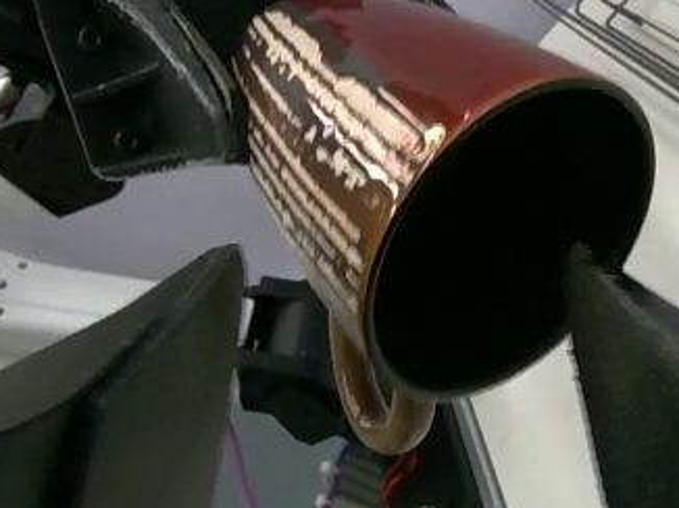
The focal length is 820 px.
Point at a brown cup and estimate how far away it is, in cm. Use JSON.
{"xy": [436, 161], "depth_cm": 12.8}
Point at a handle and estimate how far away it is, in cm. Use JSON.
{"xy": [394, 427], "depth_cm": 17.0}
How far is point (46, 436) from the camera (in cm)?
7.0
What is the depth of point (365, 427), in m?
0.178
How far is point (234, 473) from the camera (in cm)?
76.6
